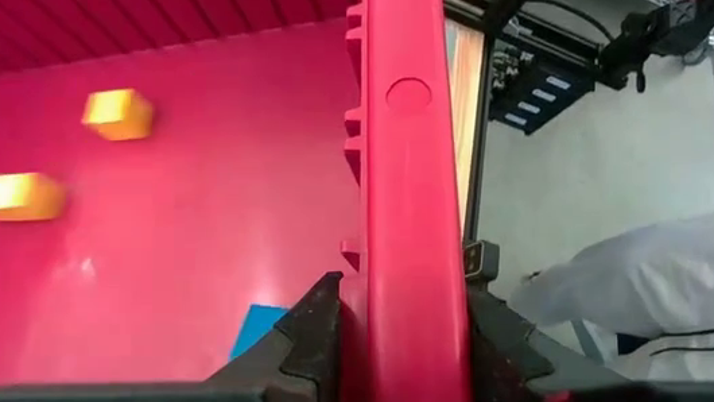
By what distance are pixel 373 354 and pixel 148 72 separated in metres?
0.26

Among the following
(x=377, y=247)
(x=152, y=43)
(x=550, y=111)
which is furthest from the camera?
(x=550, y=111)

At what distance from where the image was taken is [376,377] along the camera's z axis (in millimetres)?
73

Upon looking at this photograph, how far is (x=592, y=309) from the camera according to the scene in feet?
2.98

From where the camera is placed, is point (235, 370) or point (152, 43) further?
point (152, 43)

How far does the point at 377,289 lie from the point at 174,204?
0.590 feet

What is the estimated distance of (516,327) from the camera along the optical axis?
74 mm

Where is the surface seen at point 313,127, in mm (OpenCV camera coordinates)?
(-23, -38, 228)

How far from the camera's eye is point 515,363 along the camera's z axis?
6.2cm

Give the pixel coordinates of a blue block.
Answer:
(257, 325)

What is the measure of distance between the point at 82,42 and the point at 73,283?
0.503 ft

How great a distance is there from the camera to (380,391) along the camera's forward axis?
7.2 centimetres

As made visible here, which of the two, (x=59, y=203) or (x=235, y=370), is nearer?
(x=235, y=370)

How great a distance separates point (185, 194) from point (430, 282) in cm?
18.4

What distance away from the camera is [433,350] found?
74 mm

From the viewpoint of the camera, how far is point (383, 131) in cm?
9.0

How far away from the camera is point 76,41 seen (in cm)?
27.0

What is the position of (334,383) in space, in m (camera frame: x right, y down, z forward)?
(-0.004, 0.030, 0.070)
